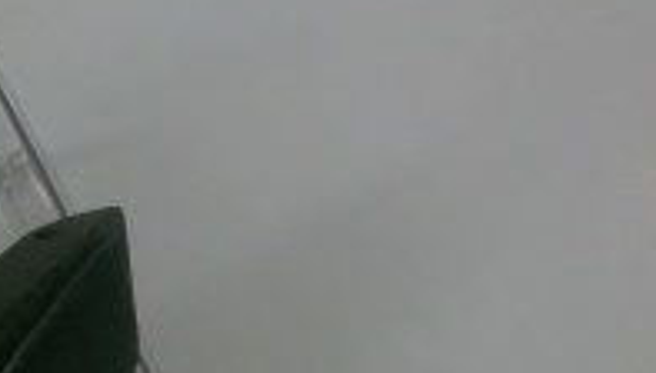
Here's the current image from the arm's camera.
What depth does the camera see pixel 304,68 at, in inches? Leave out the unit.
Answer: 10.5
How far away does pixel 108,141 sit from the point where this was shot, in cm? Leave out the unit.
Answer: 23.8
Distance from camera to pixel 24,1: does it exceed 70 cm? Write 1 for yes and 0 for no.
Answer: 0
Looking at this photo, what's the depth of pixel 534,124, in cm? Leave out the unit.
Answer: 26.5
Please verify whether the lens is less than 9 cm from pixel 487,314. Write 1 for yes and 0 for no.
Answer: 0
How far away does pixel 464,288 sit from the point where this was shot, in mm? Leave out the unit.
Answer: 223
